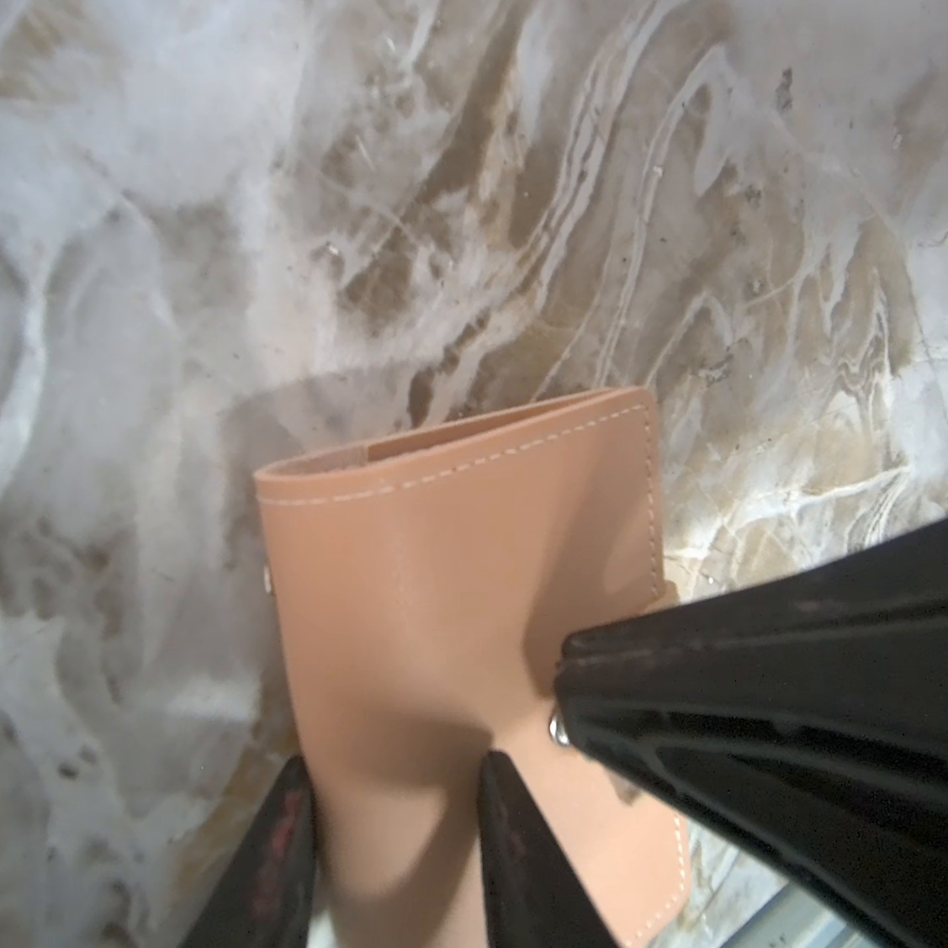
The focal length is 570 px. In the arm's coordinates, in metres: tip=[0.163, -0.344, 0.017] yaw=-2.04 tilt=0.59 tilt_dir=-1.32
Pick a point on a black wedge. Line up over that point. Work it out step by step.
Black wedge: pixel (564, 691)
Where the gripper would land: (391, 798)
Error right in the image ≈ 0.020 m
Error up in the image ≈ 0.019 m
Image right, in the arm's axes = (cos(yaw), sin(yaw)) = (cos(-2.04), sin(-2.04)) = (-0.452, -0.892)
Image up, in the arm's axes = (-sin(yaw), cos(yaw)) = (0.892, -0.452)
Move = error right × image right + error up × image up = 0.020 × (-0.452, -0.892) + 0.019 × (0.892, -0.452) = (0.008, -0.026) m
Target = tip + move = (0.163, -0.344) + (0.008, -0.026) = (0.171, -0.370) m
Distance to move = √(0.008² + (-0.026)²) = 0.027 m
Already lined up (within 0.02 m)? 0.027 ≥ 0.02, so no
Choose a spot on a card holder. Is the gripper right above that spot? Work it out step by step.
Card holder: pixel (430, 569)
Where the gripper would land: (391, 798)
Error right in the image ≈ 0.001 m
Error up in the image ≈ 0.038 m
Image right, in the arm's axes = (cos(yaw), sin(yaw)) = (cos(-2.04), sin(-2.04)) = (-0.452, -0.892)
Image up, in the arm's axes = (-sin(yaw), cos(yaw)) = (0.892, -0.452)
Move = error right × image right + error up × image up = 0.001 × (-0.452, -0.892) + 0.038 × (0.892, -0.452) = (0.033, -0.018) m
Target = tip + move = (0.163, -0.344) + (0.033, -0.018) = (0.196, -0.362) m
Distance to move = √(0.033² + (-0.018)²) = 0.038 m
Lined up (within 0.02 m)? 0.038 ≥ 0.02, so no
